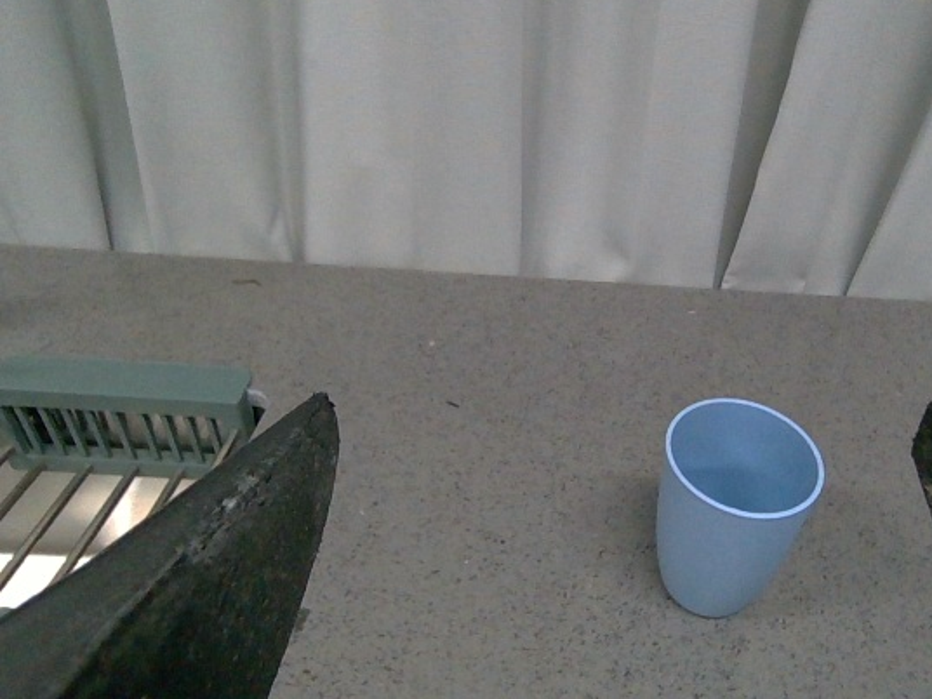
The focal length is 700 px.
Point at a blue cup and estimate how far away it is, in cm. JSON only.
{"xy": [743, 472], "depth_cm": 39.4}
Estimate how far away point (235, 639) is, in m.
0.074
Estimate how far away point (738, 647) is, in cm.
37.1
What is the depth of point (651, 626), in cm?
37.6
